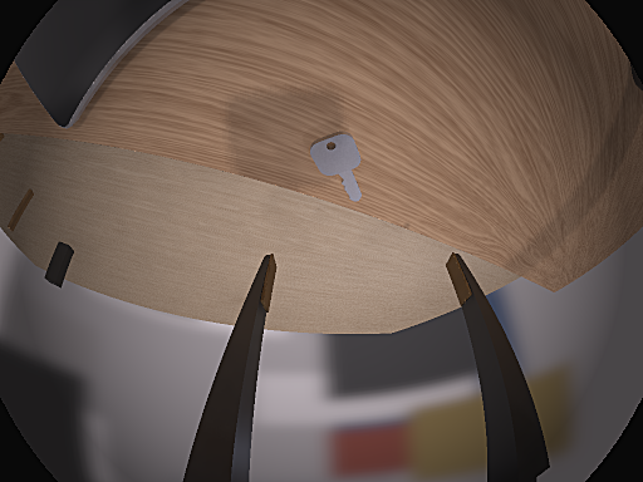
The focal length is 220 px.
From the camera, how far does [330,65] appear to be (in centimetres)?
5.9

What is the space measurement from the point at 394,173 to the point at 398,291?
264.9 cm

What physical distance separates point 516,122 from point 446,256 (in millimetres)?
2062

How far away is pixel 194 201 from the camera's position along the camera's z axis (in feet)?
3.622

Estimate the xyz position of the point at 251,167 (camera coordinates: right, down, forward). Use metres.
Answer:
(-0.032, -0.034, 0.095)

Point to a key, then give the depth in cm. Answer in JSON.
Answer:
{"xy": [338, 160], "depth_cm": 9.1}

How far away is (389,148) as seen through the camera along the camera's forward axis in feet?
0.294

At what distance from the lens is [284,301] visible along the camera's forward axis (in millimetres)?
2574

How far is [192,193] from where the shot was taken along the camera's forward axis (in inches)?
41.56

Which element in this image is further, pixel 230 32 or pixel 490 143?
pixel 490 143

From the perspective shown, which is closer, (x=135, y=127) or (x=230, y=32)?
(x=230, y=32)

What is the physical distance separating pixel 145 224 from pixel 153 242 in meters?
0.252

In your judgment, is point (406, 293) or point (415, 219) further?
point (406, 293)

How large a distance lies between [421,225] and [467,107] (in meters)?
0.085

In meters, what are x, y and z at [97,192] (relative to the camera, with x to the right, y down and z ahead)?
(-1.468, -0.317, 0.898)

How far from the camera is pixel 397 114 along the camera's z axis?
7.5 centimetres

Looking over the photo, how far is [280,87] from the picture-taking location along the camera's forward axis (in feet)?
0.213

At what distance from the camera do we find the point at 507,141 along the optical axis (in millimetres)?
79
